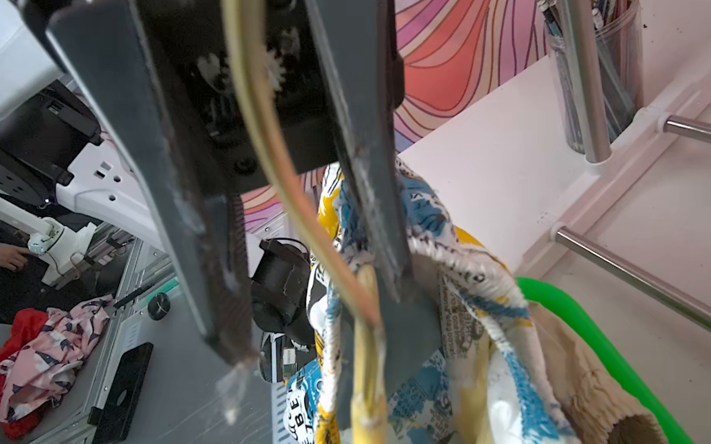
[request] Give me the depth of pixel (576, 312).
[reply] 11.4 in
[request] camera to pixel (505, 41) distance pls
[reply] 27.1 in
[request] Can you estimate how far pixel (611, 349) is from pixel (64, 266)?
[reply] 52.9 in
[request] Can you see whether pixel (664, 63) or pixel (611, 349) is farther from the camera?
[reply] pixel (664, 63)
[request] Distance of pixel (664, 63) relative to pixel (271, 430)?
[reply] 26.1 in
